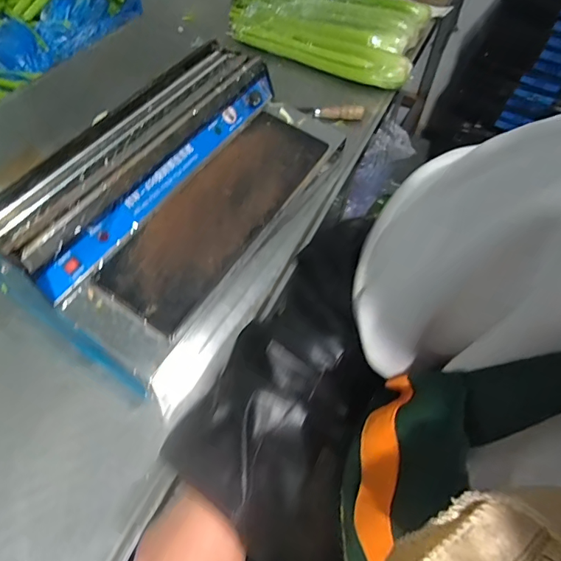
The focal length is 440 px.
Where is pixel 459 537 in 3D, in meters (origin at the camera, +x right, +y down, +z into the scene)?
(0.062, 0.089, 0.174)

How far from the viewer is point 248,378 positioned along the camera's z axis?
352 mm

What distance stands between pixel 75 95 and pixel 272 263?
0.371 meters

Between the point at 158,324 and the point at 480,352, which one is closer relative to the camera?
the point at 480,352

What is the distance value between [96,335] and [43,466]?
15.9 centimetres

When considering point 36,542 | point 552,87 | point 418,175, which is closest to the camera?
point 418,175

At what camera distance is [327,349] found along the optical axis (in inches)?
13.48

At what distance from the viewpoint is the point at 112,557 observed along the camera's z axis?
18.54 inches

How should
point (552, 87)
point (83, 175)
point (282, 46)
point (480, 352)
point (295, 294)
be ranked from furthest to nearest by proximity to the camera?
1. point (552, 87)
2. point (282, 46)
3. point (83, 175)
4. point (295, 294)
5. point (480, 352)

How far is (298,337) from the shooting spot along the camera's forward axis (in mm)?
353

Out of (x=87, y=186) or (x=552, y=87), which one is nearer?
(x=87, y=186)

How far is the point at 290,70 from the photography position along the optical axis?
0.964m

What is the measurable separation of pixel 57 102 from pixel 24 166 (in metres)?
0.103

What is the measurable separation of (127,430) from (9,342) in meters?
0.208

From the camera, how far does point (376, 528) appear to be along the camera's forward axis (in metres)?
0.260

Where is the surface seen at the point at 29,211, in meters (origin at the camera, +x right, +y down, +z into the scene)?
(-0.302, -0.083, 0.498)

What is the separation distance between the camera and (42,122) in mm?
556

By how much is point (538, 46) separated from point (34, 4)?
1.287 m

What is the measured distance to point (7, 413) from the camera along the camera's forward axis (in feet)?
1.745

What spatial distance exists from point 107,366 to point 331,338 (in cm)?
32.3

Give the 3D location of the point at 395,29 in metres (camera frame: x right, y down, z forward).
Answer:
(0.250, -0.549, 0.941)

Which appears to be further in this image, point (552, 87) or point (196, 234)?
point (552, 87)

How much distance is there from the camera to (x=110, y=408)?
542 mm
